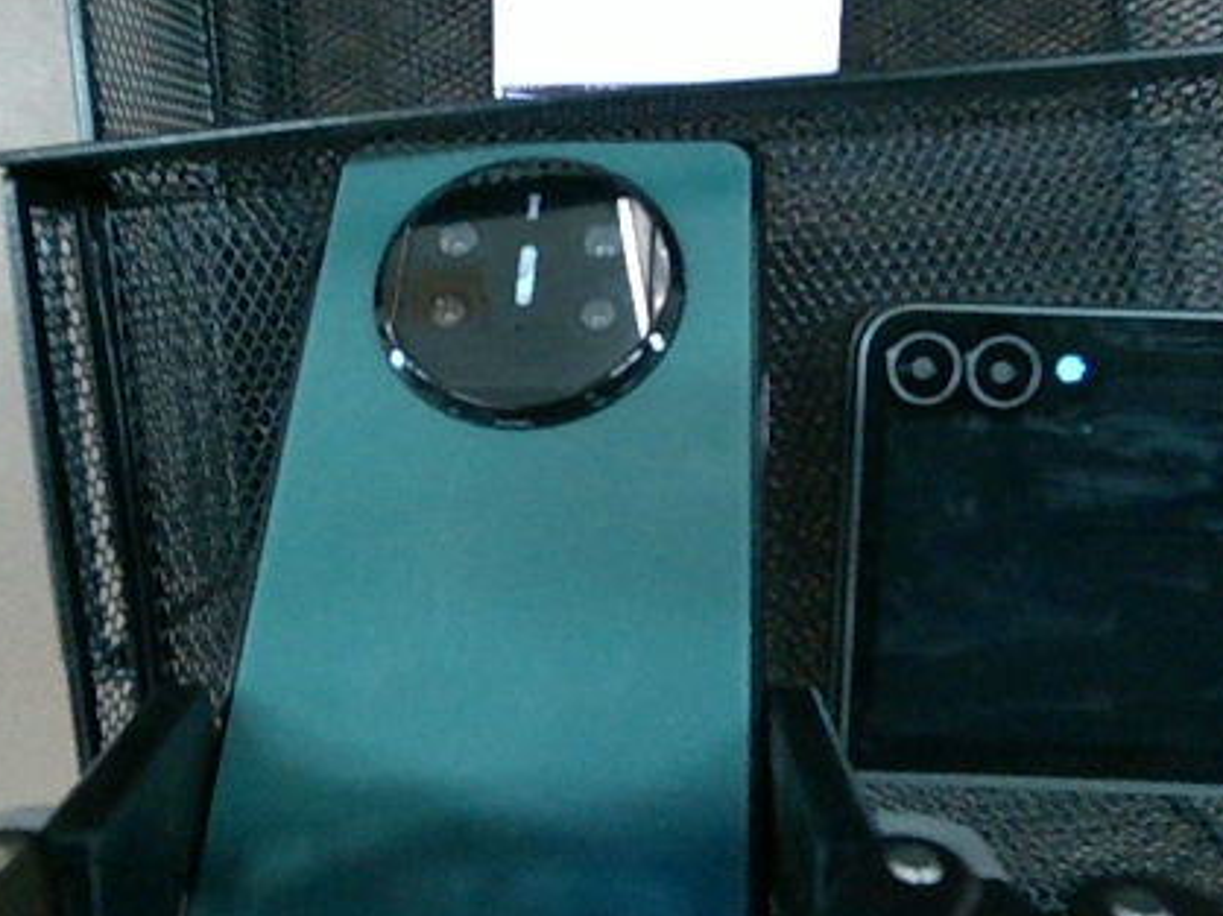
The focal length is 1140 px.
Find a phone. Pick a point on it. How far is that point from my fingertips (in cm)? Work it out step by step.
Where the fingertips would meet: at (494, 732), depth ≈ 16.4 cm
Phone: at (481, 800), depth ≈ 13.5 cm
Forward = object depth - fingertip depth = 13.5 - 16.4 = -2.9 cm
Right of the fingertips ≈ 0.0 cm
Down from the fingertips ≈ -0.2 cm
Total distance = √(forward² + right² + down²) = √((-2.9)² + 0.0² + (-0.2)²) = 2.9 cm
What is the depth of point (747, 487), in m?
0.15
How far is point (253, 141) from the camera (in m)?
0.17
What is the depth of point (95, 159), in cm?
17.4
